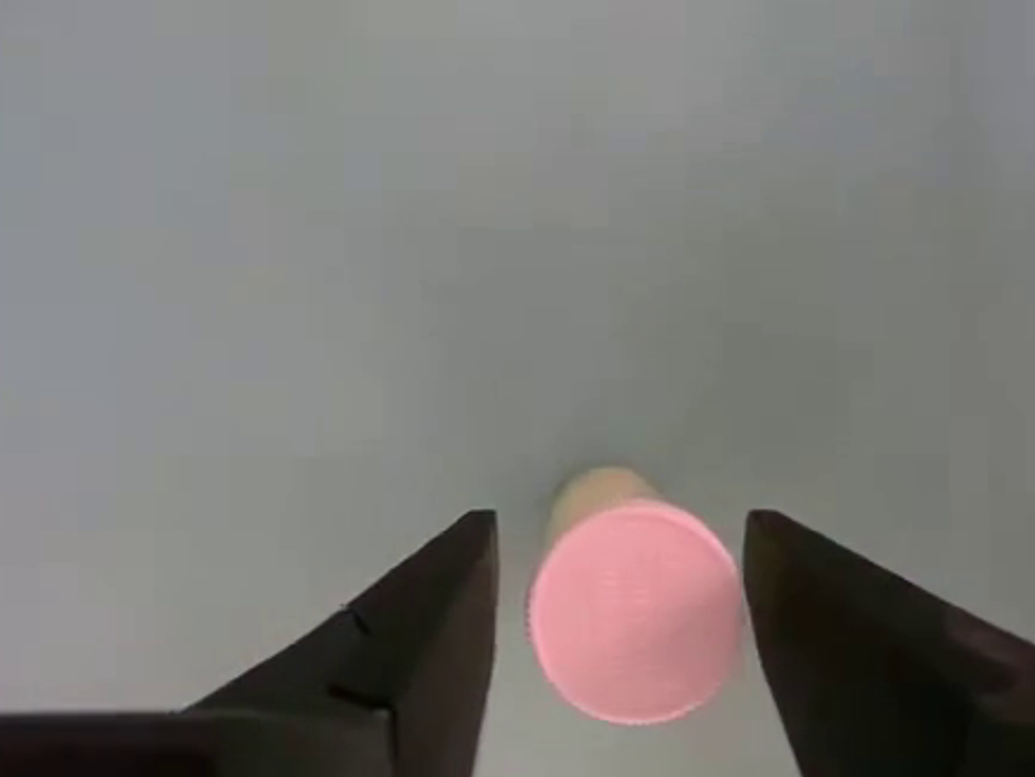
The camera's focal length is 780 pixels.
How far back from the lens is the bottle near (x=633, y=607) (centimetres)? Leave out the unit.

8.6

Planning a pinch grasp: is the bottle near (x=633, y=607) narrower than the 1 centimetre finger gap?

No.

